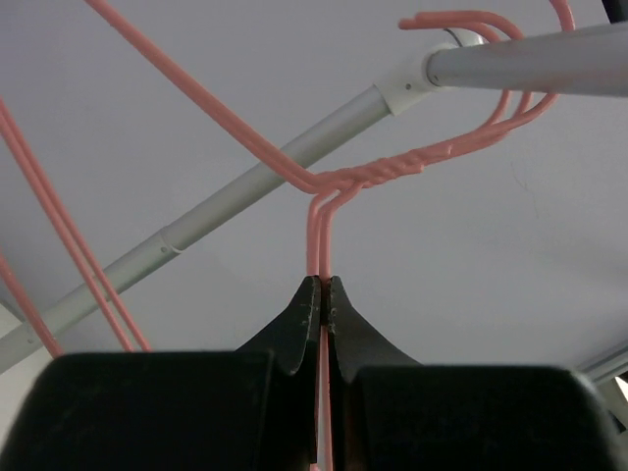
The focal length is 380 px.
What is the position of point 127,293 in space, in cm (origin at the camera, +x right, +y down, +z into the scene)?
(-30.6, 9.2, 60.8)

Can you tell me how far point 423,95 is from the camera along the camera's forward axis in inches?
8.78

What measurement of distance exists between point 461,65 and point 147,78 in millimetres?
469

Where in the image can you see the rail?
(549, 59)

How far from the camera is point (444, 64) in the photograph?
194 millimetres

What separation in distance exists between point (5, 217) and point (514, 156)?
2.537 feet

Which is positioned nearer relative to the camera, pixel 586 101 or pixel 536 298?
pixel 586 101

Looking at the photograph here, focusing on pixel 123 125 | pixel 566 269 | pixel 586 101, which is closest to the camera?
pixel 123 125

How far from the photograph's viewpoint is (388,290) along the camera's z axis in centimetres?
64.9

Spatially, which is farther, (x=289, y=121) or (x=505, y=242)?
(x=505, y=242)

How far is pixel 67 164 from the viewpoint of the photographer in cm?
54.1

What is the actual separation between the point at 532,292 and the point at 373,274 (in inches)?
11.51

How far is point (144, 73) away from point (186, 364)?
0.578 meters

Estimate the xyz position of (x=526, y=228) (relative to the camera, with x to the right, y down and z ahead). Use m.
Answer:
(0.346, -0.013, 0.635)

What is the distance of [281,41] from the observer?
518 millimetres

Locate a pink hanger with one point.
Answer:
[383, 174]

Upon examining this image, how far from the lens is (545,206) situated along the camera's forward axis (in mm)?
625

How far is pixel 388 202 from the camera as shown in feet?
1.974

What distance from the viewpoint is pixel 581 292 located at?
68.3 cm
